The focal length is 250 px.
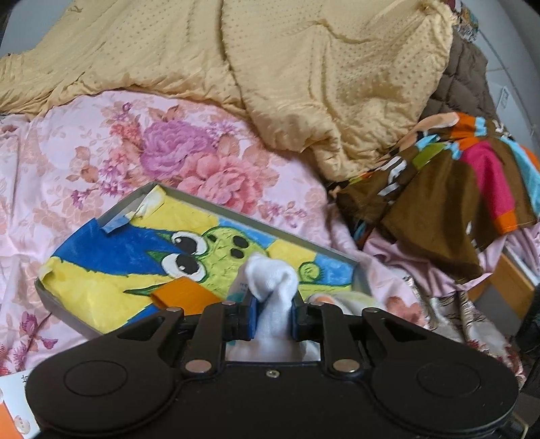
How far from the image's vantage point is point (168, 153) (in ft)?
1.294

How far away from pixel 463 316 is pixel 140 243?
472mm

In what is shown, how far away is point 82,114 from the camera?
335 millimetres

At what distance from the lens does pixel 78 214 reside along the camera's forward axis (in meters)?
0.272

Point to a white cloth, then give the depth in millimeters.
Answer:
[270, 280], 132 millimeters

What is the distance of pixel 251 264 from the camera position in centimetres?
13.8

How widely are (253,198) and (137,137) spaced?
24.0cm

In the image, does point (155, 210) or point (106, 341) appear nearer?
point (106, 341)

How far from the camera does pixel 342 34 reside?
591 mm

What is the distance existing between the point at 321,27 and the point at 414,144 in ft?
1.681

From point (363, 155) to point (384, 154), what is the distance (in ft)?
0.180

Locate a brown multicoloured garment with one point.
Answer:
(456, 189)

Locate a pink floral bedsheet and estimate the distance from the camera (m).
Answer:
(101, 152), 0.334 m

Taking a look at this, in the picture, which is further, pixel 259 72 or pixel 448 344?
pixel 259 72

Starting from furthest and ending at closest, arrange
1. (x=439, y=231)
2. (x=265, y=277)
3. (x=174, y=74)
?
(x=174, y=74), (x=439, y=231), (x=265, y=277)

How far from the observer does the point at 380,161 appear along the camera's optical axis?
48.0 cm

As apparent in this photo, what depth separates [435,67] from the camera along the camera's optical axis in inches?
16.64

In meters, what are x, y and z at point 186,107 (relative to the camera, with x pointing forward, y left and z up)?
(0.440, 0.173, 0.251)

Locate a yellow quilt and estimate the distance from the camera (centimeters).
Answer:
(270, 68), 54.2 centimeters

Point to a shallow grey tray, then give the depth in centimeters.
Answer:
[209,204], 37.8 centimeters

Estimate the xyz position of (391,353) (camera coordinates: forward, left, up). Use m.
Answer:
(0.060, -0.033, -0.034)

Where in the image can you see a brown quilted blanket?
[469, 74]

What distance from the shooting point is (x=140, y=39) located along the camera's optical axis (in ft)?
1.322
